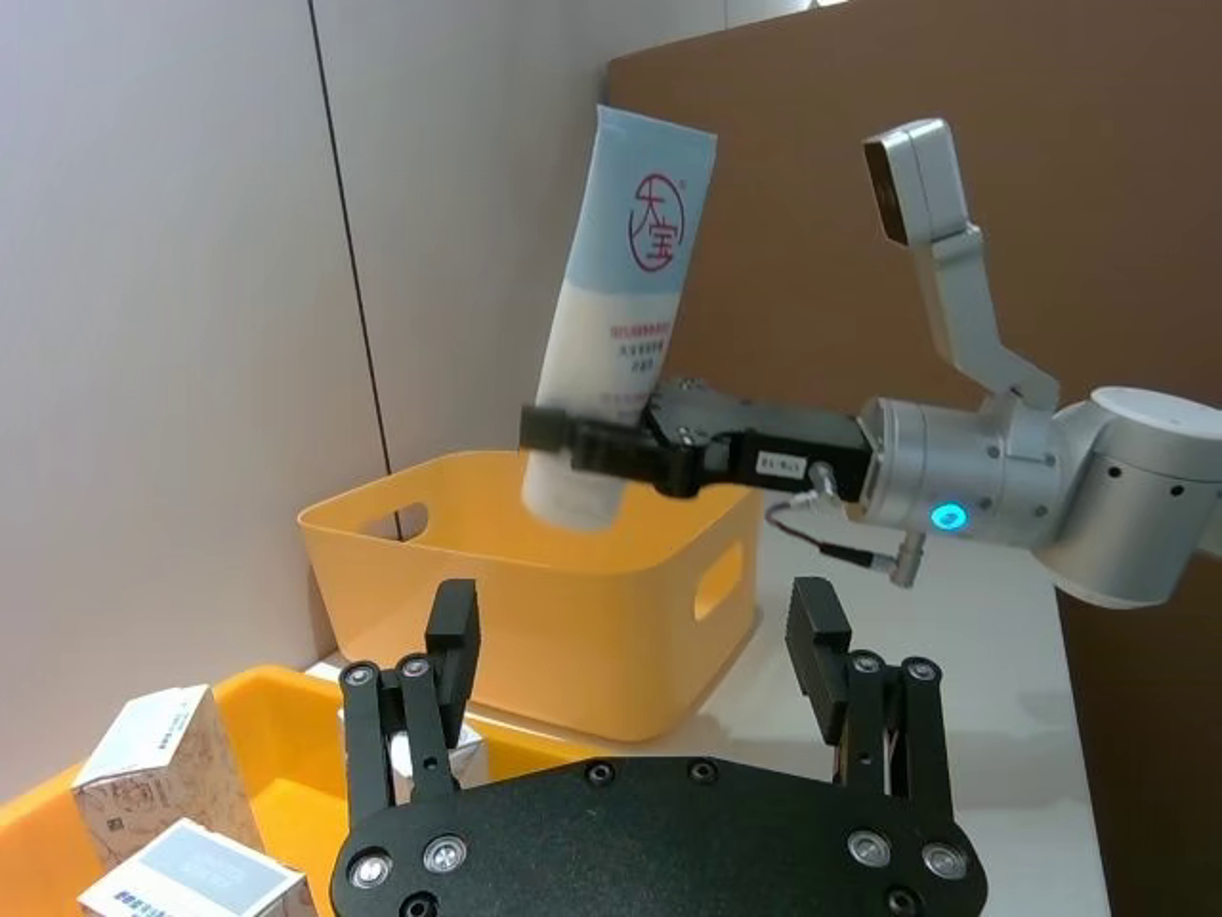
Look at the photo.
**Question:** How long is the red round logo, measured along its longest visible side in mm?
**Answer:** 36mm

**Question:** Guess how far the red round logo is from the lens. (in mm)
**Answer:** 286mm

**Question:** Please give distance of the tube at (x=652, y=167) from the red round logo at (x=655, y=220). (in mm)
**Answer:** 20mm

